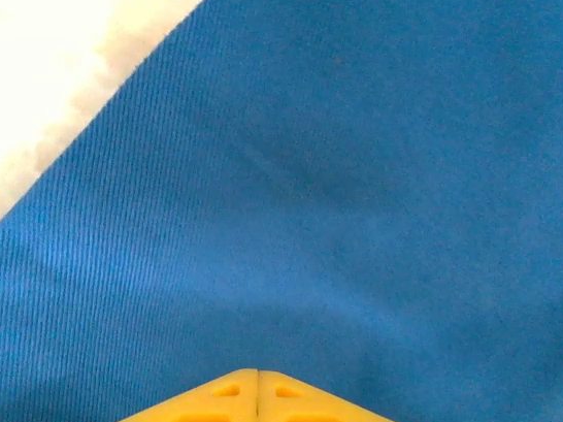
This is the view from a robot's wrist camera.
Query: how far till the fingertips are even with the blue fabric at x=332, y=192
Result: 0.065 meters.
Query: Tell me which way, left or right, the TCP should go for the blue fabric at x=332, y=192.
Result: Right.
